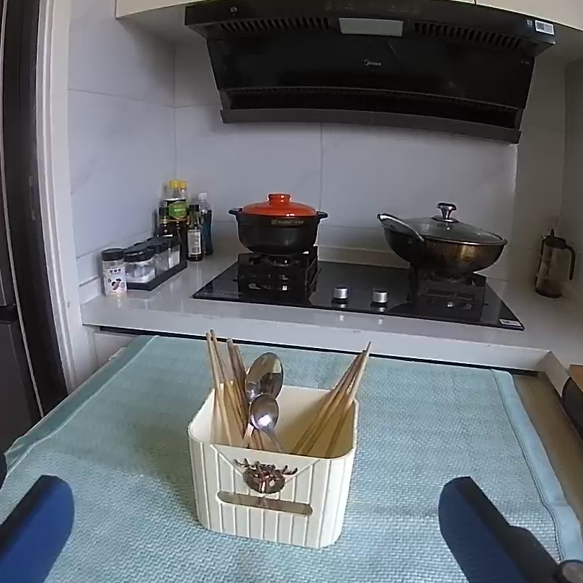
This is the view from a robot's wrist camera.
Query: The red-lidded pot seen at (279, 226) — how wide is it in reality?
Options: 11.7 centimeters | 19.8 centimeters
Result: 19.8 centimeters
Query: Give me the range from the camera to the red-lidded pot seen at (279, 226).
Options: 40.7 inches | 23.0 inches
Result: 40.7 inches
